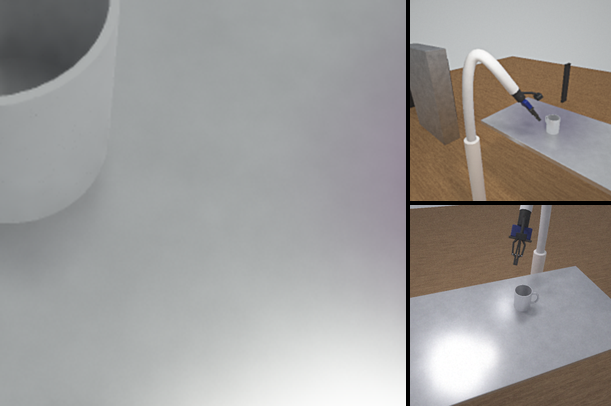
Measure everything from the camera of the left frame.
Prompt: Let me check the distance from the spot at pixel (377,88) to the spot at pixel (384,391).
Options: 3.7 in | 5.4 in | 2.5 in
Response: 5.4 in

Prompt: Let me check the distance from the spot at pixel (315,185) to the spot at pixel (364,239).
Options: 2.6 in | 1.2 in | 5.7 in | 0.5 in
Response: 1.2 in

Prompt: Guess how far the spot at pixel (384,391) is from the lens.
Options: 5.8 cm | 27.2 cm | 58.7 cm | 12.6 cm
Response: 27.2 cm

